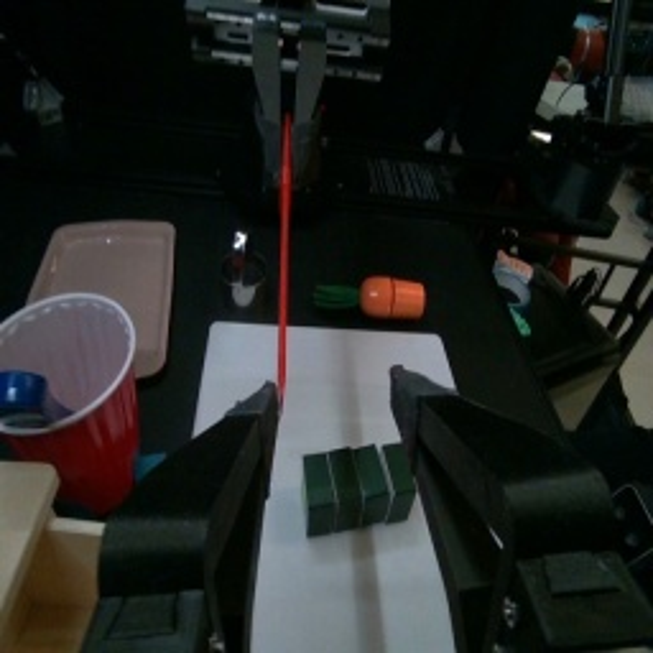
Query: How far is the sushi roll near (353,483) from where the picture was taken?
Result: About 0.288 metres.
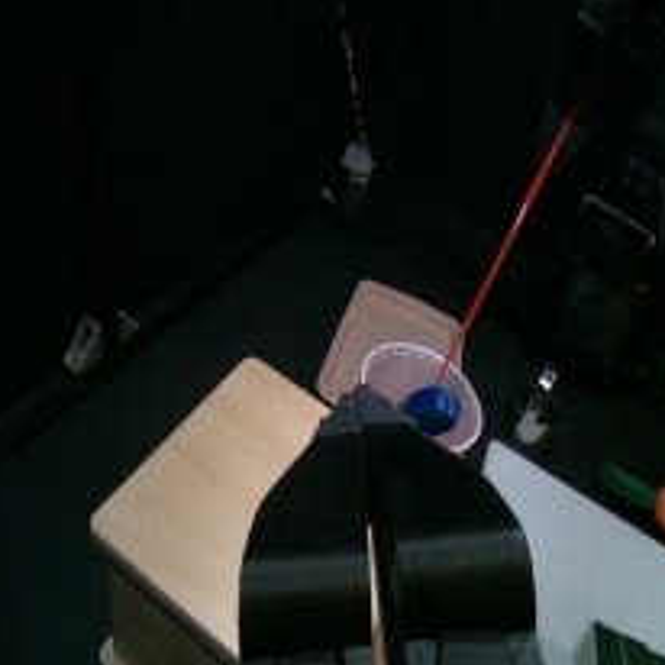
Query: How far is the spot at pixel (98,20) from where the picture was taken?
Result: About 0.376 metres.
